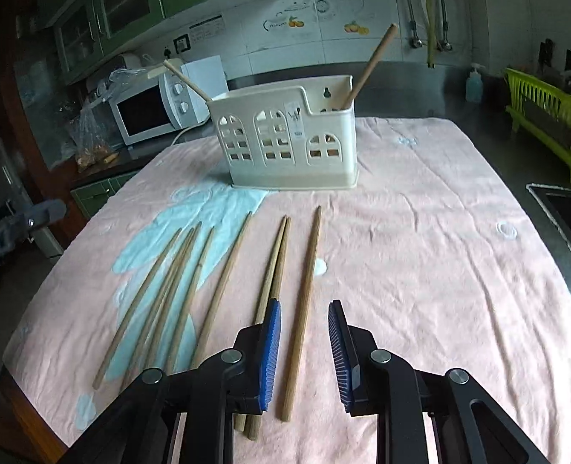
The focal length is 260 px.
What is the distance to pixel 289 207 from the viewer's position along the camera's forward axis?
33.5cm

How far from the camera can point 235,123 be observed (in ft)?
1.07

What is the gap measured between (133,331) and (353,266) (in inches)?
9.39

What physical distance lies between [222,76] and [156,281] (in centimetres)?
100.2

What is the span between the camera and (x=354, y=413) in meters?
0.06

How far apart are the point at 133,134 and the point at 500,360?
1276 mm

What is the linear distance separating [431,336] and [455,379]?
0.13 m

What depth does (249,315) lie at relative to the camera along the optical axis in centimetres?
22.4

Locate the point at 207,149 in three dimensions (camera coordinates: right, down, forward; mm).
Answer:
(-188, -198, 591)

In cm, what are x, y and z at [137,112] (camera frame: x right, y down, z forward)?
(-61.1, -49.0, 87.1)

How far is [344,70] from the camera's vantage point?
3.048 feet

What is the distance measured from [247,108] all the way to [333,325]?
0.944 ft

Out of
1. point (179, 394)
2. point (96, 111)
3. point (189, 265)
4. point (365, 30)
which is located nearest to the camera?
point (179, 394)

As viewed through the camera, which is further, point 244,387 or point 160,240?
point 160,240

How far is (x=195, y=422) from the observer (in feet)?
0.16

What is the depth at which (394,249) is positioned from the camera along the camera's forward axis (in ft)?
0.81

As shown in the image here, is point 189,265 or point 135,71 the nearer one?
point 189,265

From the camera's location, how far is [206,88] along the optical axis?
87.1cm

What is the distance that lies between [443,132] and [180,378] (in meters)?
0.58

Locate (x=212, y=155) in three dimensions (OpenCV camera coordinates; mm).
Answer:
(-161, -168, 549)

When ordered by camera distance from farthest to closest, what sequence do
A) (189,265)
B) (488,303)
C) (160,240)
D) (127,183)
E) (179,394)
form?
1. (127,183)
2. (160,240)
3. (189,265)
4. (488,303)
5. (179,394)

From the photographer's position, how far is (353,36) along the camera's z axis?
0.83 meters

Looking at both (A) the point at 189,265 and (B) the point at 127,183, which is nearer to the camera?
(A) the point at 189,265
